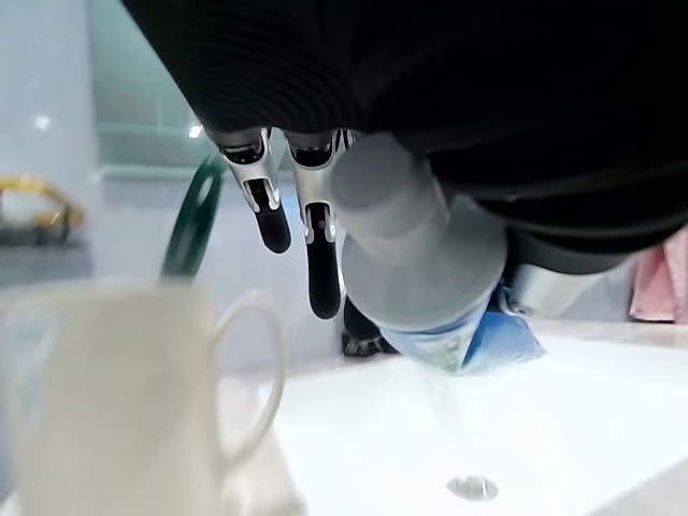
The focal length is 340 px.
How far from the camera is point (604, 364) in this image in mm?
431

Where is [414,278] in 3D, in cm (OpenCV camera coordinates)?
(1.7, 0.0, 8.7)

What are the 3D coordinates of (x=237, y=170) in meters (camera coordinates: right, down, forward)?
(-0.040, -0.038, 0.119)

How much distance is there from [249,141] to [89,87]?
520mm

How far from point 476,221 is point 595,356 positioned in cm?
48.3

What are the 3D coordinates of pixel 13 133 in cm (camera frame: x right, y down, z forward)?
(-42.9, -18.3, 42.2)

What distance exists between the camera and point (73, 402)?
6.05 inches

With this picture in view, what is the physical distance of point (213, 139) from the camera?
0.329 feet

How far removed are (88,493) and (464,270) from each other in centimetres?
18.9

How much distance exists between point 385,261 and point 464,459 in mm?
420

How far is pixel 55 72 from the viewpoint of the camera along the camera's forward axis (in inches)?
17.38

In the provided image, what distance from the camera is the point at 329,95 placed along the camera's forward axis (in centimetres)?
6.7

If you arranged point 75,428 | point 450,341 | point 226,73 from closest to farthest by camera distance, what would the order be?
point 226,73 → point 450,341 → point 75,428

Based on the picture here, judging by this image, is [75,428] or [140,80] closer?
[75,428]

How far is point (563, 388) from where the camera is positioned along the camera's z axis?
46.4 cm

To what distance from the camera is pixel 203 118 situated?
0.277 ft

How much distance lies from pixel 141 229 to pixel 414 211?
19.39 inches

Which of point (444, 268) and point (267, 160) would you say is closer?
point (444, 268)

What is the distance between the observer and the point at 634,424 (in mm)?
365

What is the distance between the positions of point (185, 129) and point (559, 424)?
2.130 feet

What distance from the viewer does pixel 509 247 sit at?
85 mm

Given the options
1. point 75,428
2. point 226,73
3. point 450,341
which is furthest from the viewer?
point 75,428

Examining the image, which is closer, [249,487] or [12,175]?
[249,487]
